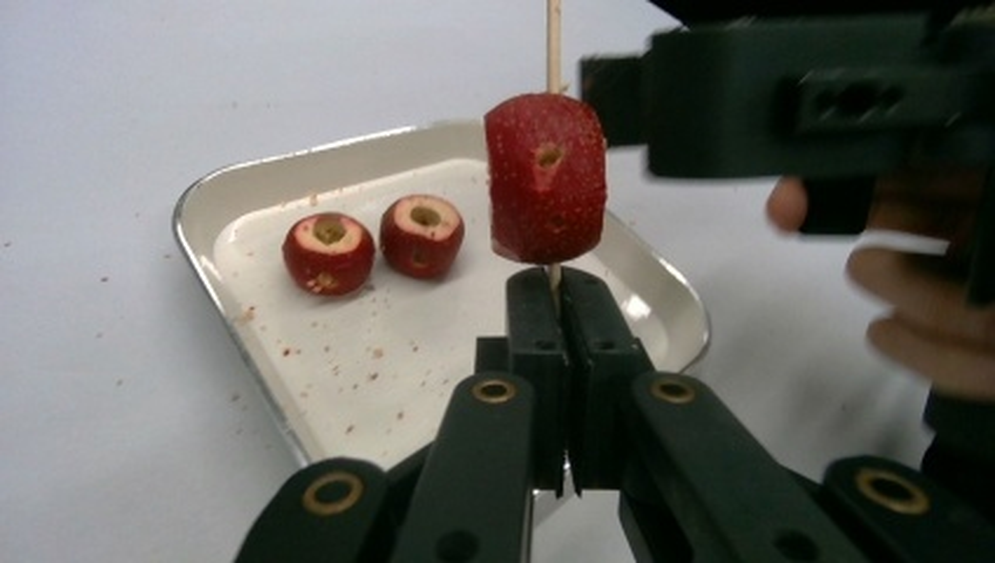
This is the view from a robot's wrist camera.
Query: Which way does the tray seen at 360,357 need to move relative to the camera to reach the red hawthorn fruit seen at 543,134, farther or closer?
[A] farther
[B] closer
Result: B
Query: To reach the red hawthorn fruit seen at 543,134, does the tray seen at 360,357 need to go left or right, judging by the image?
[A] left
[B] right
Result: B
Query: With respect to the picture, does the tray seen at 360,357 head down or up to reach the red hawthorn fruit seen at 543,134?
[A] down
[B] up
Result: B
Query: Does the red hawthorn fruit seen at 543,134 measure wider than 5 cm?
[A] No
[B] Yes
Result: A
